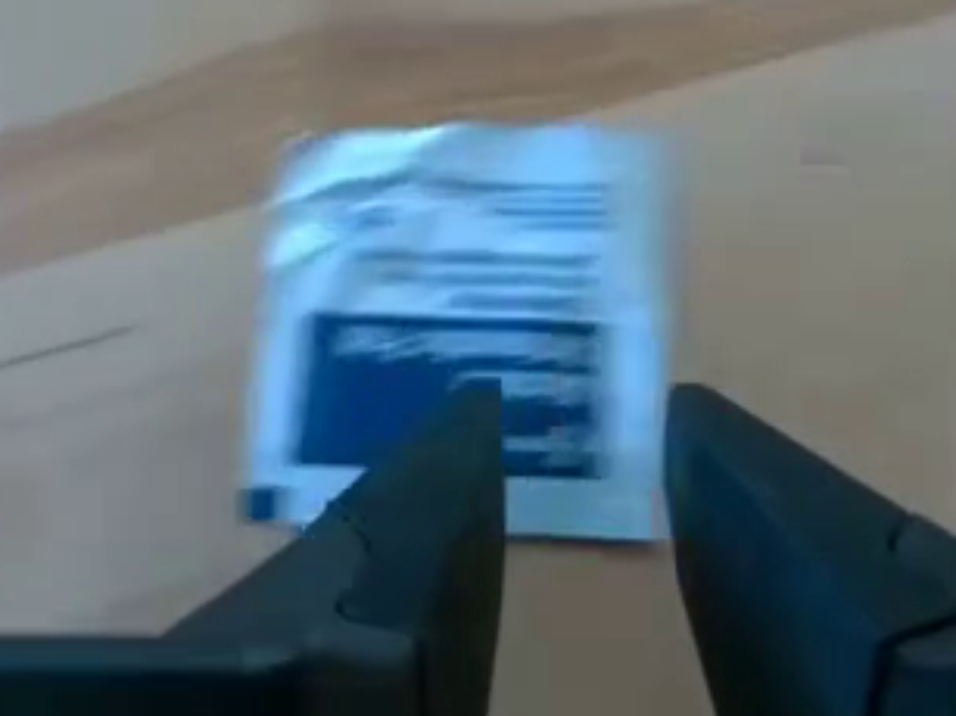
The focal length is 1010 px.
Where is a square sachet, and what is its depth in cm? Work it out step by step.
Location: (453, 325)
Edges: (258, 317), (669, 336)
Span in the image = √((669 − 258)² + (336 − 317)²) = 411 px
True span ≈ 5.2 cm
Depth = focal length × true span / span in the image = 1010 × 5.2 / 411 = 12.8 cm
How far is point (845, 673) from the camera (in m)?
0.065
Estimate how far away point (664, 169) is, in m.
0.132
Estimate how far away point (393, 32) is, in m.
0.139
